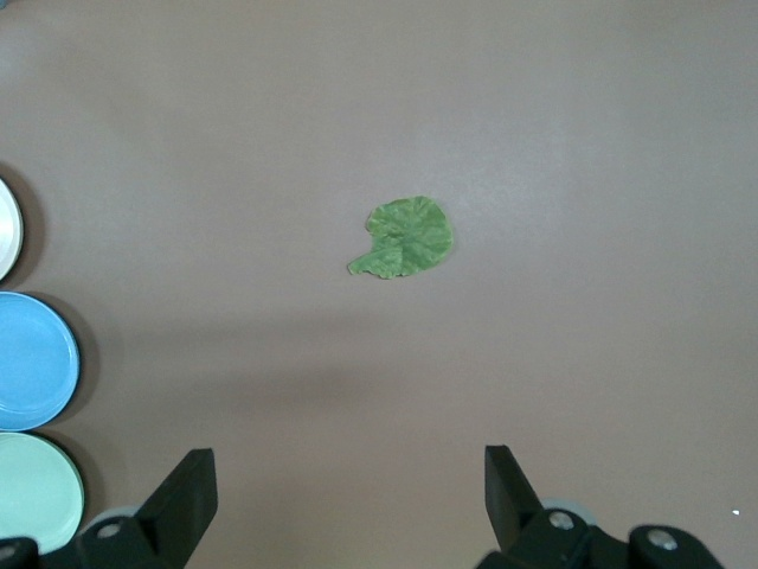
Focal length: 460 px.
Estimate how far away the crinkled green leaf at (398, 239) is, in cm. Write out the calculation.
Real size ~ 10.2 cm
Endpoints: (392, 201), (404, 275)
Size in the image = sqrt((404 - 392)**2 + (275 - 201)**2) = 75 px
Depth = focal length * real size / size in the image = 460 * 10.2 / 75 = 62.6 cm
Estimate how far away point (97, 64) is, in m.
0.623
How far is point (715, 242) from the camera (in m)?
0.617
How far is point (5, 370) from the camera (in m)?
0.655
